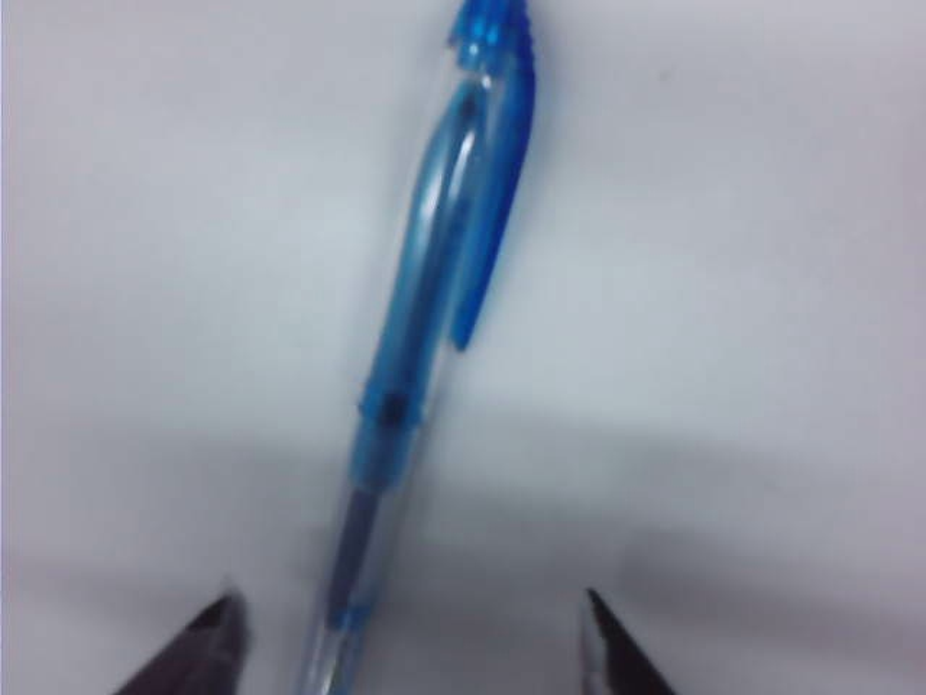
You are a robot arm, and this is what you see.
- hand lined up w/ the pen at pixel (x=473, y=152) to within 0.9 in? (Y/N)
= N
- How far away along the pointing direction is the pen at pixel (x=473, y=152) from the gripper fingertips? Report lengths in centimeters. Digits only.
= 4.1
